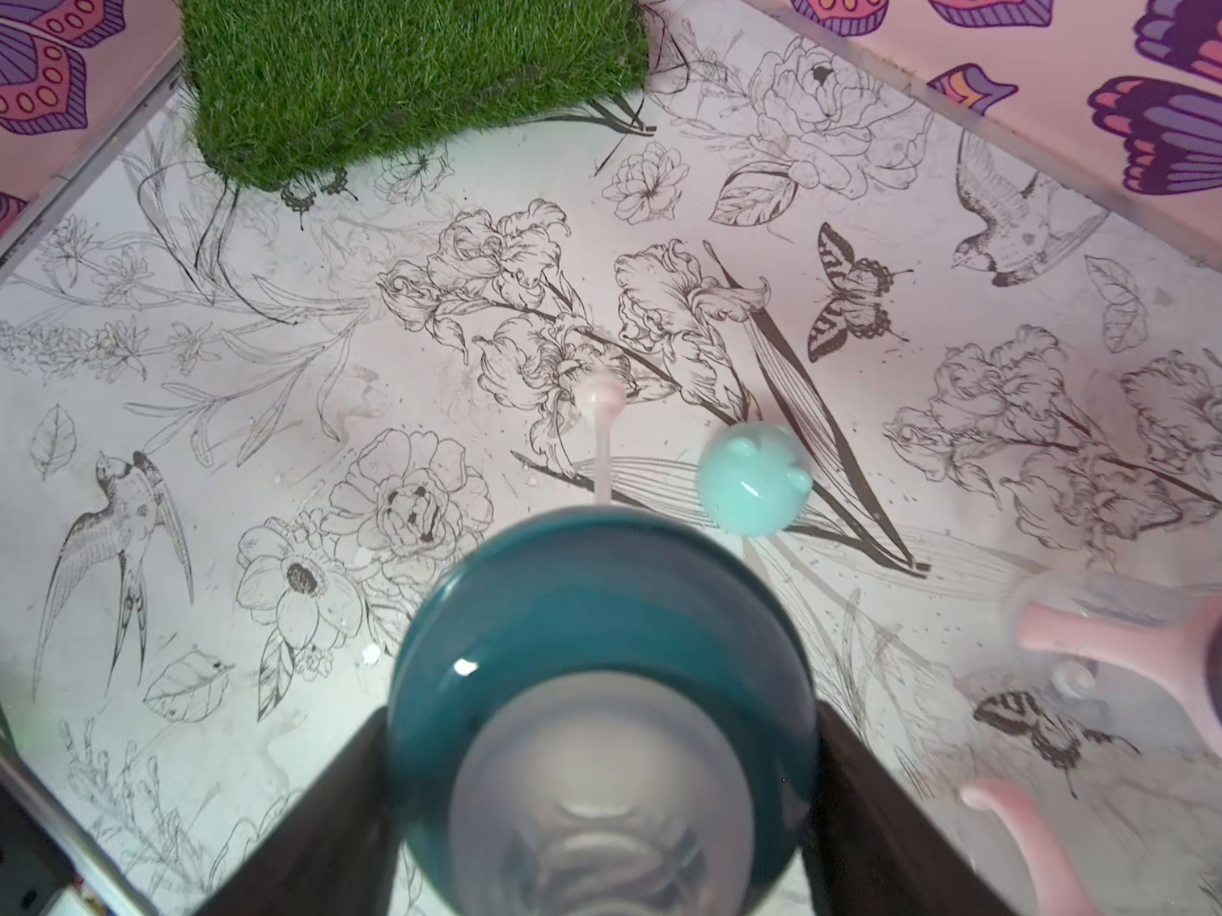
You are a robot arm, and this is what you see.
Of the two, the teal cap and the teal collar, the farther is the teal cap.
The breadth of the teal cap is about 2.7 in.
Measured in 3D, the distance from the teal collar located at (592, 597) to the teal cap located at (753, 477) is 9.9 in.
